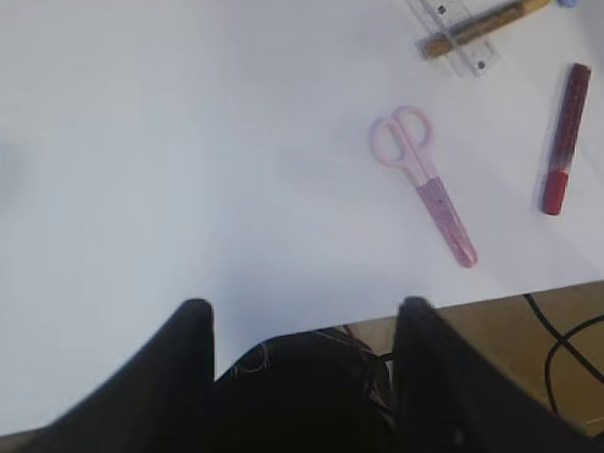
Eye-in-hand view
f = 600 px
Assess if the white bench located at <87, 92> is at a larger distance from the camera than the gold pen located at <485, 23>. No
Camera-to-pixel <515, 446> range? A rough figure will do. 73 mm
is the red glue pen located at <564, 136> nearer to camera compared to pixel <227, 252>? No
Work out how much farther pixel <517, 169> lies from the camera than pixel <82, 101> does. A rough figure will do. 116 mm
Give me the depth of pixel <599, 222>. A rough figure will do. 490 mm
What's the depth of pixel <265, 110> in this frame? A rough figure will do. 388 mm
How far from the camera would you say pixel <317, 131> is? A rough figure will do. 402 mm
